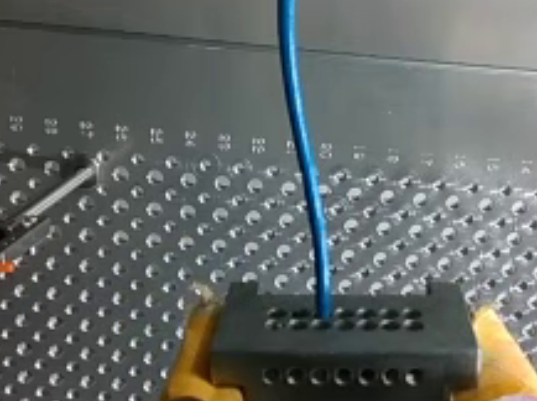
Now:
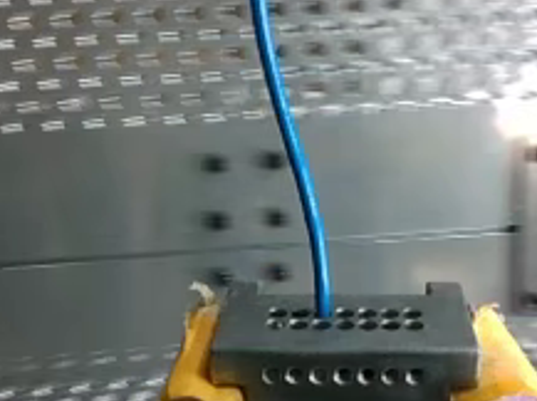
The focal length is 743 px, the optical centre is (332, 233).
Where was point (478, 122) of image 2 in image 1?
out of view
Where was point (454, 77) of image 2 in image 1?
out of view
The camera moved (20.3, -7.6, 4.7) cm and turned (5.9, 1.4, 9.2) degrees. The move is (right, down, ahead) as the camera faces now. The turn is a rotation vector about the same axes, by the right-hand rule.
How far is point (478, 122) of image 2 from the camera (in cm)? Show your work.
In image 1: out of view, so can't triangulate
Depth by eye: about 38.8 cm
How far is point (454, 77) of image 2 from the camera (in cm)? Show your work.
In image 1: out of view, so can't triangulate
Depth by eye: about 38.3 cm
